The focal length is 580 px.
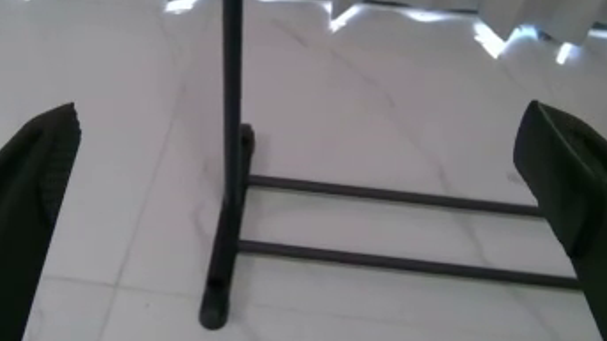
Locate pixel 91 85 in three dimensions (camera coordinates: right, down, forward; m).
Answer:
(-0.442, -0.177, 1.154)

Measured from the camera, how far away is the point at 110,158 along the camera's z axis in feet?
3.339

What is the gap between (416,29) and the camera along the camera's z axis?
4.730 feet

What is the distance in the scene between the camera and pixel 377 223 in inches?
38.72

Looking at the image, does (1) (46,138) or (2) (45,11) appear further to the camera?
(2) (45,11)

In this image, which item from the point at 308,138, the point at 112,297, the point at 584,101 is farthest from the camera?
the point at 584,101

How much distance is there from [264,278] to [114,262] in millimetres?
233

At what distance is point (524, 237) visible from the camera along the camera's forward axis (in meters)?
0.998

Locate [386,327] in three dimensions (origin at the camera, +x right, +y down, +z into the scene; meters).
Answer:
(0.118, 0.225, 0.851)

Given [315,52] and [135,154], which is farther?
[315,52]

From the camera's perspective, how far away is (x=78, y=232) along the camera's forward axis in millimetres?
899

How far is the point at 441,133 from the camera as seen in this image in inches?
46.00

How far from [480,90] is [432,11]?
311 mm

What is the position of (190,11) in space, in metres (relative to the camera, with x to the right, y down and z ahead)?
(-0.281, -0.398, 1.391)

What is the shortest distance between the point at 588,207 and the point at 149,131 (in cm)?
97.6

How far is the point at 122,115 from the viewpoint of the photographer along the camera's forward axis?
1.100 meters

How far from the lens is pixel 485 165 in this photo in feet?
3.658

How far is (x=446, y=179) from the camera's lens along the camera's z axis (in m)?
1.077

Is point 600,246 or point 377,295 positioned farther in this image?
point 377,295

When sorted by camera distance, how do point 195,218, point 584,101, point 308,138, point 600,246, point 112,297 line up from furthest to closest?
point 584,101
point 308,138
point 195,218
point 112,297
point 600,246

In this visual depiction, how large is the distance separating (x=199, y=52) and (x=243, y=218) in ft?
1.607

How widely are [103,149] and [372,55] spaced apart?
653 millimetres

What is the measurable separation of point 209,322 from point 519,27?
109.4cm
